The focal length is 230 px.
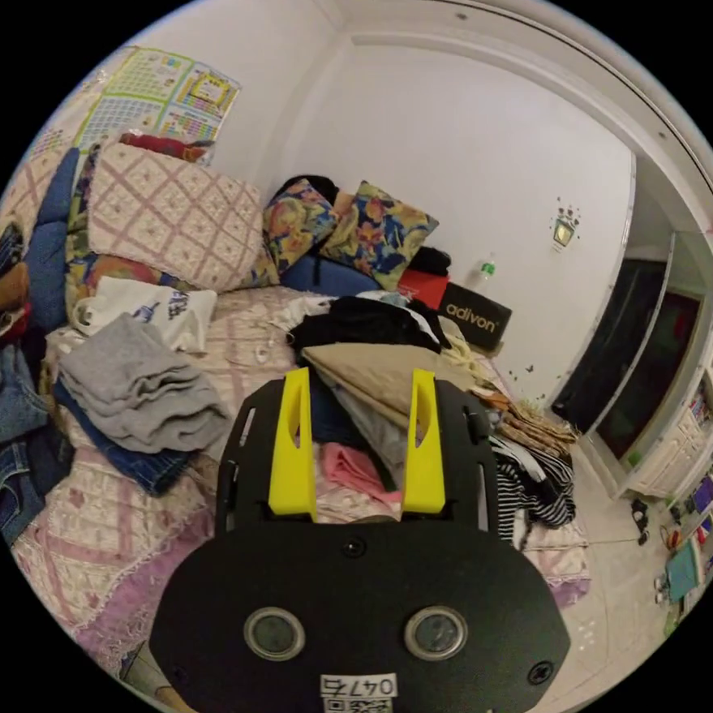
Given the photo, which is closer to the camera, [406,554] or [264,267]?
[406,554]

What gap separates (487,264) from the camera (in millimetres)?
1413

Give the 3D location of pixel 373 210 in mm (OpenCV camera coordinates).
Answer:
(90, -867, 1204)

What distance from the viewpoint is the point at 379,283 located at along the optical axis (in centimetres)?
131.8

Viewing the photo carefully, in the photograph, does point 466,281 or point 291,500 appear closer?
point 291,500

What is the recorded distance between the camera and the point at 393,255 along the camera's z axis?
1.245 metres

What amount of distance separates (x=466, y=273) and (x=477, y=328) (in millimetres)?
435

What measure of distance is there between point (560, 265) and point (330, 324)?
1.983 m

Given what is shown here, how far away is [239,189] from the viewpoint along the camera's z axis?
991mm

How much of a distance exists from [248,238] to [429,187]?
1.229 metres

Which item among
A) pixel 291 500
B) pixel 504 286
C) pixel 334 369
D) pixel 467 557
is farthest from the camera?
pixel 504 286

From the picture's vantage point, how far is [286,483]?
0.208ft

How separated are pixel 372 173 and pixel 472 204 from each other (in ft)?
2.418

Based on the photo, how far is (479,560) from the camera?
35mm

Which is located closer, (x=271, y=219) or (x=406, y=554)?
(x=406, y=554)

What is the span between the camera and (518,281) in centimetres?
143.8

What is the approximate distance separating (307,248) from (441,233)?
0.914 m

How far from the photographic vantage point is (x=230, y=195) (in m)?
0.928

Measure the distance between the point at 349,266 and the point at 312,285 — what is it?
260 millimetres

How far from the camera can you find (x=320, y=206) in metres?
1.253

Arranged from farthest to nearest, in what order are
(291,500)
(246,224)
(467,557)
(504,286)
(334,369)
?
(504,286)
(246,224)
(334,369)
(291,500)
(467,557)

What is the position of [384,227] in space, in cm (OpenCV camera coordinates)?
(15.1, -75.2, 121.0)

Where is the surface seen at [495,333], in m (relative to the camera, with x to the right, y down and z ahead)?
(0.923, -0.165, 1.350)
